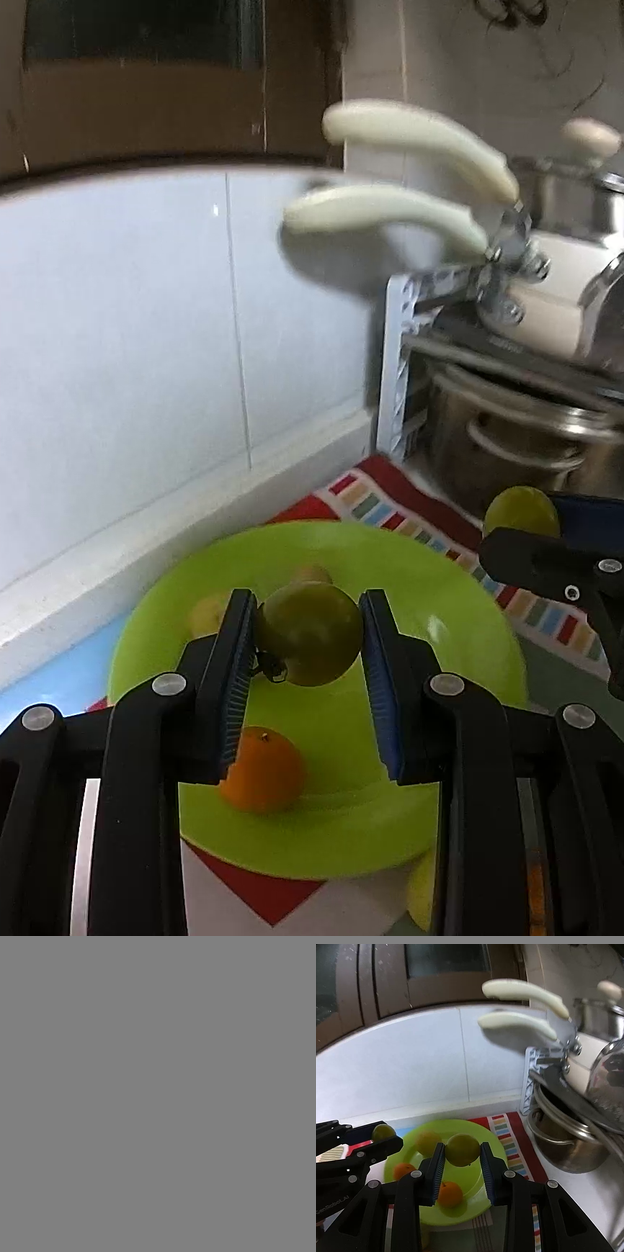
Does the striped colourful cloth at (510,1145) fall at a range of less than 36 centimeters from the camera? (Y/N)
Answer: Y.
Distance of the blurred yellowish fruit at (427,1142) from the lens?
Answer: 23.7 centimeters.
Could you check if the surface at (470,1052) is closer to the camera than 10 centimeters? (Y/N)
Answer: N.
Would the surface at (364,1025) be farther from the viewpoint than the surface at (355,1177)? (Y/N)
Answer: Y.
